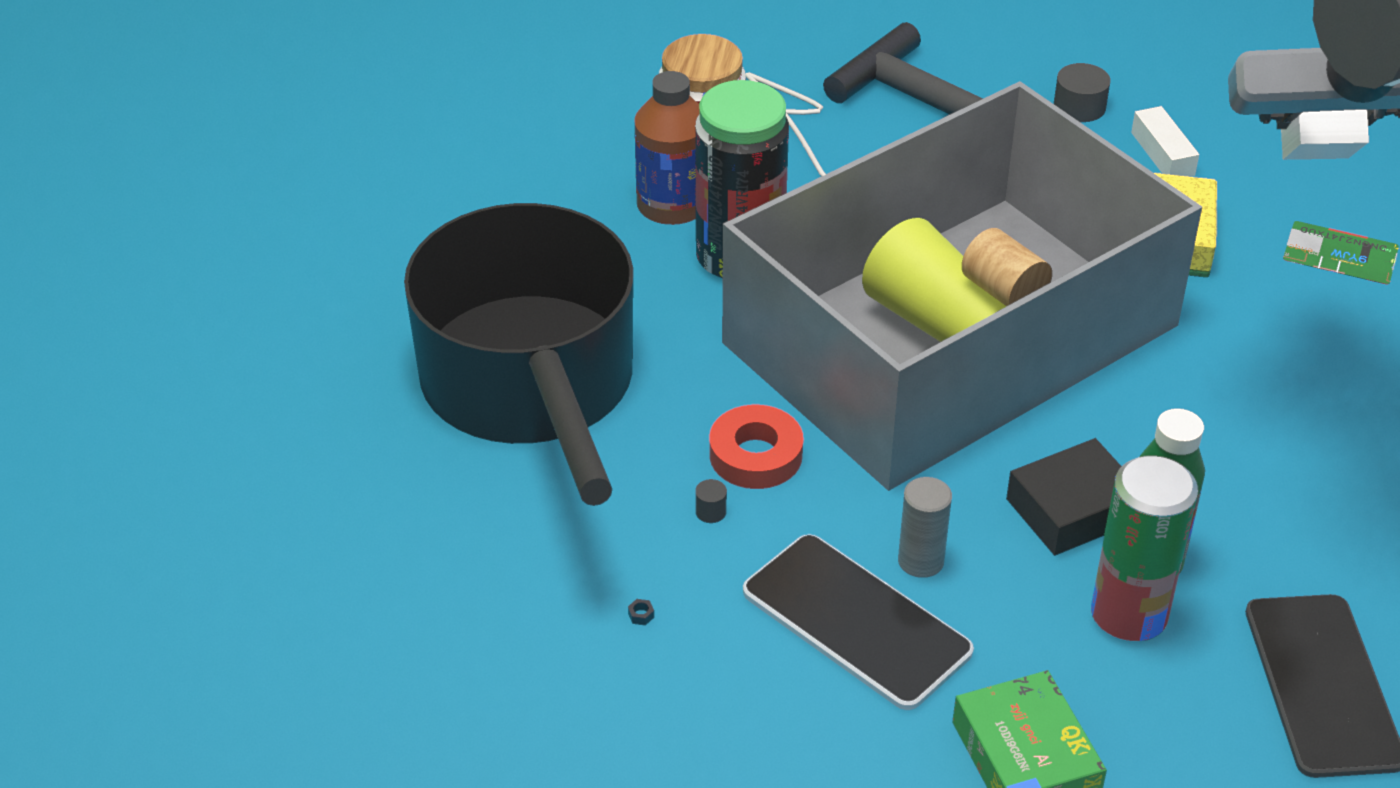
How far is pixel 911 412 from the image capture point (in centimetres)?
153.8

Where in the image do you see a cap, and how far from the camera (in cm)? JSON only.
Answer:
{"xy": [1082, 91], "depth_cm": 188.3}

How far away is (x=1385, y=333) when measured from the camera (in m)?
1.704

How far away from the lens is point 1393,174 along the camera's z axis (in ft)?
6.067

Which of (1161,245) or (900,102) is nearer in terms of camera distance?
(1161,245)

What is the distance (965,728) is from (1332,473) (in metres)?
0.383

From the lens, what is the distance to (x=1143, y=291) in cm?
164.5

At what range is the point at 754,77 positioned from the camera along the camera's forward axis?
1.944 metres

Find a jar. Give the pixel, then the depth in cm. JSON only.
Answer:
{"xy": [737, 160], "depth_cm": 165.6}

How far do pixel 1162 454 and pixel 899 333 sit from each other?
0.307 m

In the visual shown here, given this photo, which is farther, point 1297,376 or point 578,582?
point 1297,376

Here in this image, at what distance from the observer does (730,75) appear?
179.5cm

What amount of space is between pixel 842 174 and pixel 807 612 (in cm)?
36.4

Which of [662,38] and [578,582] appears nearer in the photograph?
[578,582]

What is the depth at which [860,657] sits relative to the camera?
1.458 meters

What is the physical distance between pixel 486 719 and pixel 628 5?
2.751 ft

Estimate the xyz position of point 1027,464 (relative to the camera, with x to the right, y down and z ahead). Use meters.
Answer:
(0.235, 0.051, 1.557)

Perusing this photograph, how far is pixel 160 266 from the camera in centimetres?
176.1

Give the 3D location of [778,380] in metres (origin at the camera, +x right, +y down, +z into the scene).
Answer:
(0.060, -0.010, 1.646)
